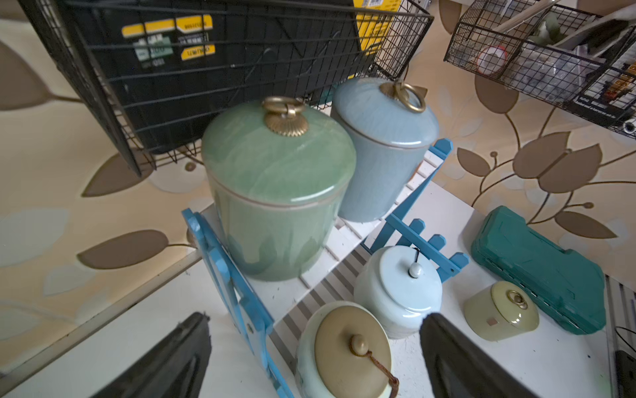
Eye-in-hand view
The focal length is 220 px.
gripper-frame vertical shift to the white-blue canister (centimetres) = 6.6 up
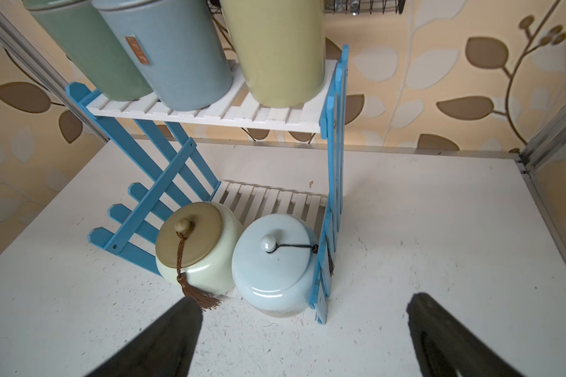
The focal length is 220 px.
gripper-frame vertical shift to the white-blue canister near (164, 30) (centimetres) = 11.4 up
